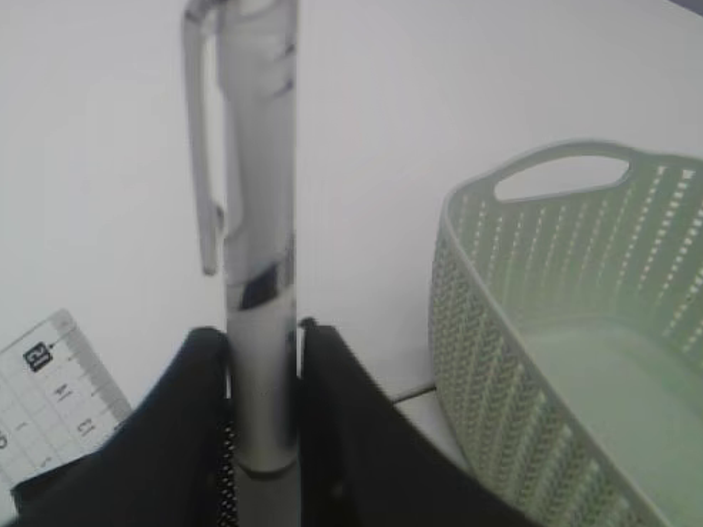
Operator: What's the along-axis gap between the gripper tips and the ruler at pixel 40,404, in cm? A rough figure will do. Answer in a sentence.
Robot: The approach depth from the fingertips to the ruler at pixel 40,404 is about 2 cm.
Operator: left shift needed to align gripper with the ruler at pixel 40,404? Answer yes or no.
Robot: Yes
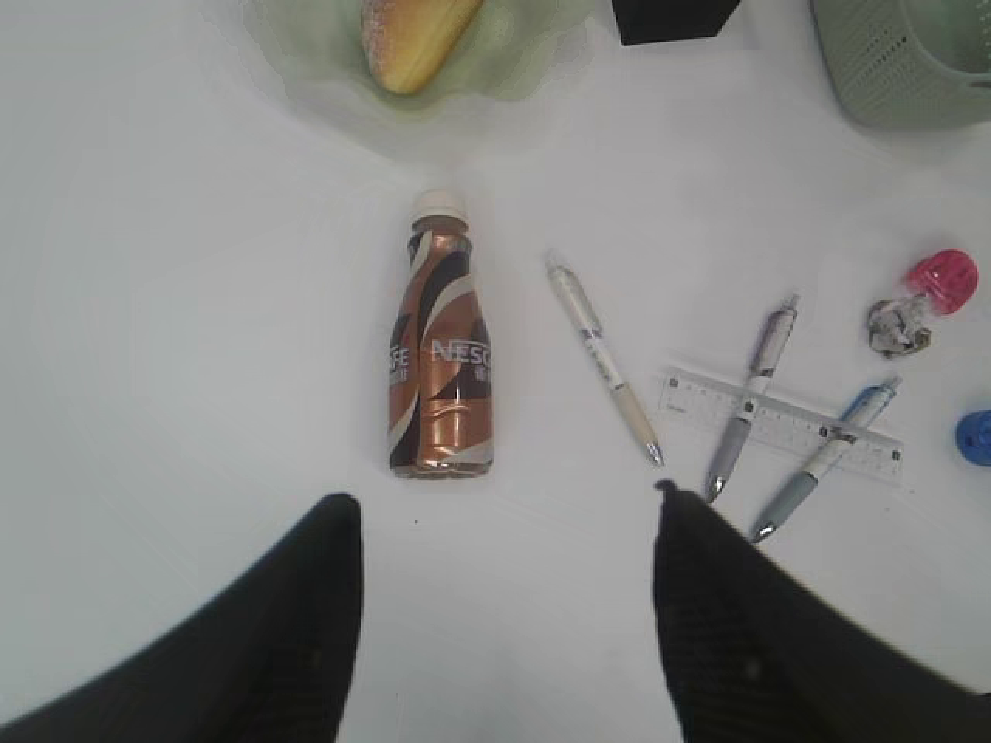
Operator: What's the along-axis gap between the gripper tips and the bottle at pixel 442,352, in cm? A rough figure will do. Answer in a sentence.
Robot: The approach depth from the fingertips to the bottle at pixel 442,352 is about 27 cm.
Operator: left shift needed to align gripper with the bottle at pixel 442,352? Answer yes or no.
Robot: Yes
